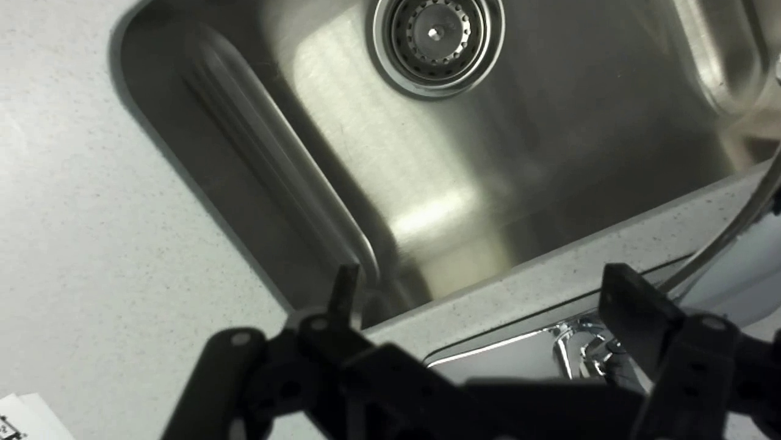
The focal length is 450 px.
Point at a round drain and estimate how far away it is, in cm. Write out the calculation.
Position in the image: (437, 35)
Edges: (374, 48), (499, 48)
Size in the image = 499 - 374 = 125 px
Actual size ≈ 11.3 cm
Distance = focal length × actual size / size in the image = 450 × 11.3 / 125 = 40.7 cm
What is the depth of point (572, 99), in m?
0.402
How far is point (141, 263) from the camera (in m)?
0.345
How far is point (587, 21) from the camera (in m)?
0.375
